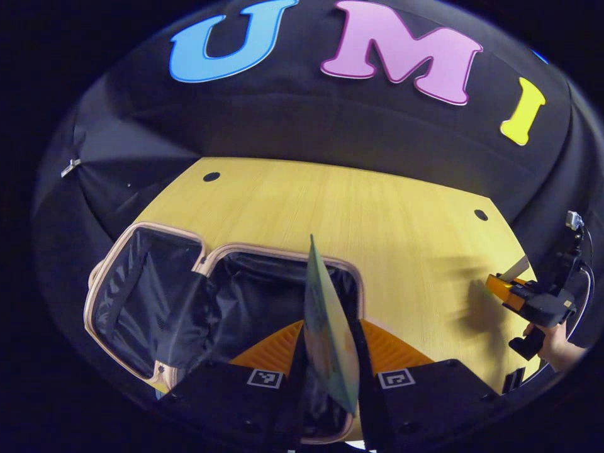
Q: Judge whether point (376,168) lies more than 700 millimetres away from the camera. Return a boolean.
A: False
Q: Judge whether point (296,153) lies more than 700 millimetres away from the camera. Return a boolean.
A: False
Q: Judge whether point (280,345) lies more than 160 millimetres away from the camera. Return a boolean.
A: False
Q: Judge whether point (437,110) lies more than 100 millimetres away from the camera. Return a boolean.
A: True
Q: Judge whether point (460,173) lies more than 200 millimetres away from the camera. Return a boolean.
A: True
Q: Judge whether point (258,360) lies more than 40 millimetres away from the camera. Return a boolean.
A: True
